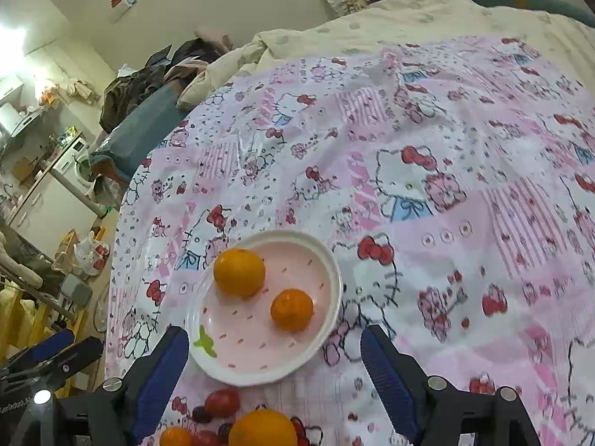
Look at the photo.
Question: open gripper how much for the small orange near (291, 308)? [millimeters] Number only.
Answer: 43

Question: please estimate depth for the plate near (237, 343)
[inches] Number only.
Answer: 12.1

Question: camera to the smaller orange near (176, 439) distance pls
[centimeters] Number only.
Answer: 23.6

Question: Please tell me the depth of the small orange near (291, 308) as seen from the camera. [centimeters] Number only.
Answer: 26.8

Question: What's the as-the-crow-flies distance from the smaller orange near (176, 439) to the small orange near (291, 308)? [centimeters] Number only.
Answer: 19.6

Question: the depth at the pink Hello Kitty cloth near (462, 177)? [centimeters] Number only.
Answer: 25.3

